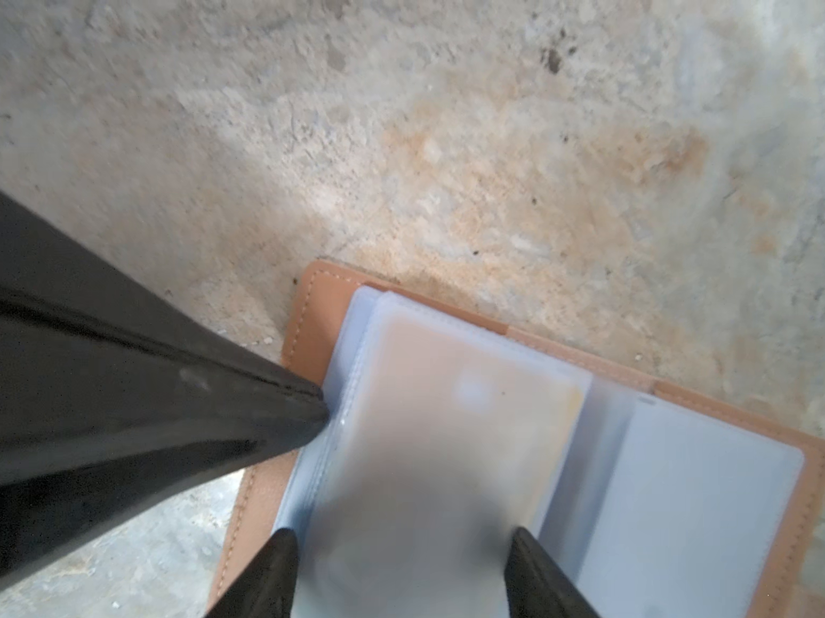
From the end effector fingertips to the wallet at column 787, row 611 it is 12.8 cm.
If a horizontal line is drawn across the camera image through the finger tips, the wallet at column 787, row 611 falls below it.
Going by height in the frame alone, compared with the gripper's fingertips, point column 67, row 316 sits higher.
